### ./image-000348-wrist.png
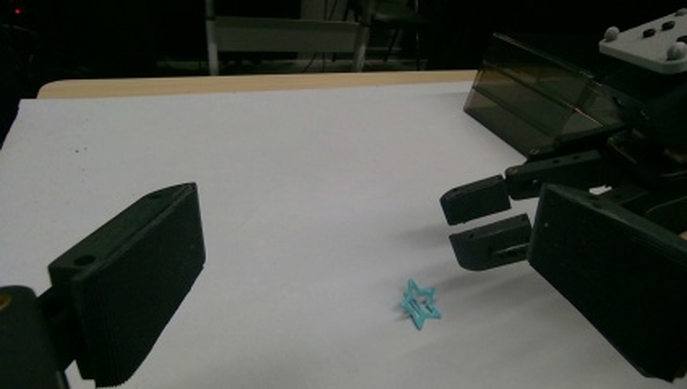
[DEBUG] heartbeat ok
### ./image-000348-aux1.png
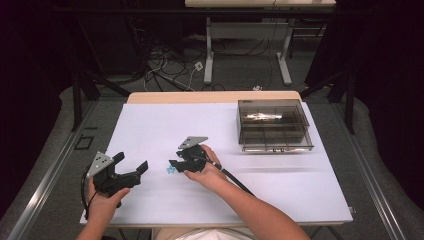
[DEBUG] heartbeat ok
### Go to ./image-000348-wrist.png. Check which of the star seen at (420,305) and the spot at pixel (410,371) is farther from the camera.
the star seen at (420,305)

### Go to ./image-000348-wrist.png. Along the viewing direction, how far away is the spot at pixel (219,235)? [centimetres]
24.7 centimeters

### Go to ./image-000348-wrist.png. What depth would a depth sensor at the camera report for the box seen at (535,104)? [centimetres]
38.5 centimeters

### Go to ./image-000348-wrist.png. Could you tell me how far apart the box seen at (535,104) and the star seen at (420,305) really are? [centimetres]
28.4 centimeters

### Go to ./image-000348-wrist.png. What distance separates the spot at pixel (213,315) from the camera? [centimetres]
20.1 centimeters

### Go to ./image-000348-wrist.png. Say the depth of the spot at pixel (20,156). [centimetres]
27.8 centimeters

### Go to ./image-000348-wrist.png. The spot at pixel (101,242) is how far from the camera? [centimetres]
6.5 centimeters

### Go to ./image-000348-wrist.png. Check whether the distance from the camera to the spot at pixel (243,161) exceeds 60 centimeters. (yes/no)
no

